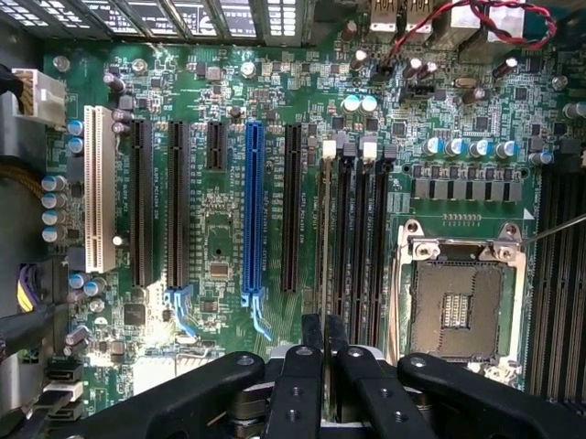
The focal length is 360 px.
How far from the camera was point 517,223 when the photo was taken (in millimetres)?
201

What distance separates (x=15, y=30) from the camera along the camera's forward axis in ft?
0.581

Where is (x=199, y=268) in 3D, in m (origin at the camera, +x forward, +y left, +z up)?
(0.200, 0.052, -0.025)

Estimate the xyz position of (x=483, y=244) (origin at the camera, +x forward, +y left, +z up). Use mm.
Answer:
(198, -106, -12)

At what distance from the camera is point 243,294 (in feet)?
0.624

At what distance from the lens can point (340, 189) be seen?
19.4cm

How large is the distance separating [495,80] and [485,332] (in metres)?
0.141

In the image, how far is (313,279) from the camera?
0.661 feet

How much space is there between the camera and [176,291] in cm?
19.0

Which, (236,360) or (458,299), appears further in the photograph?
(458,299)

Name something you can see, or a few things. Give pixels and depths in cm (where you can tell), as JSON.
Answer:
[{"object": "motherboard", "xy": [221, 275], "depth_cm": 20.1}, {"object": "RAM stick", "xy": [325, 241]}]

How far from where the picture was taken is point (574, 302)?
0.201 metres

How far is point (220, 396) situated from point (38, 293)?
0.132 m

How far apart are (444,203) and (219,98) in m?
0.136

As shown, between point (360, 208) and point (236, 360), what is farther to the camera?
point (360, 208)

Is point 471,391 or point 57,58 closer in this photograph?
point 471,391

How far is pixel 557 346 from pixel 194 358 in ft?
0.680

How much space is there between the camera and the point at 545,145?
7.78 inches
